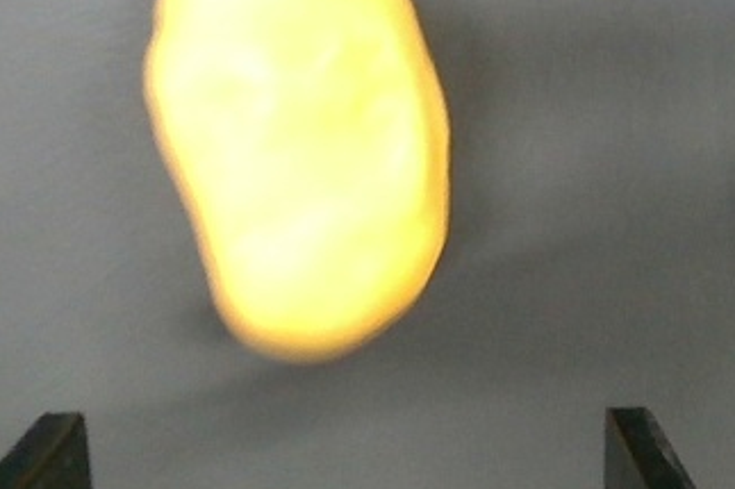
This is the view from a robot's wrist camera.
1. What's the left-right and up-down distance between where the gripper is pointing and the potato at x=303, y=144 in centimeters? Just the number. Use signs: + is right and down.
-1.1, -5.9
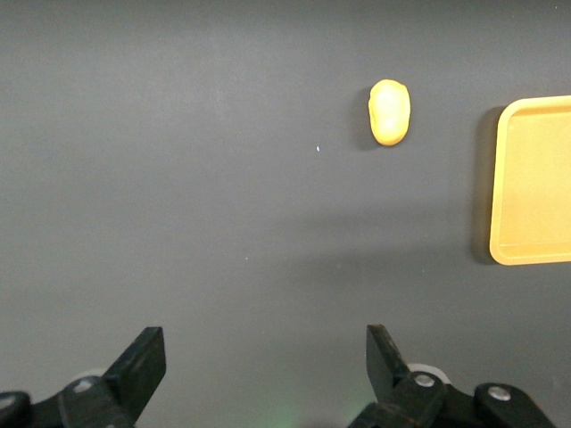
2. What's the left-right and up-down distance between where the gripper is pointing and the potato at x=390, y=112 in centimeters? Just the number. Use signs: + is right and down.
15.7, -18.4
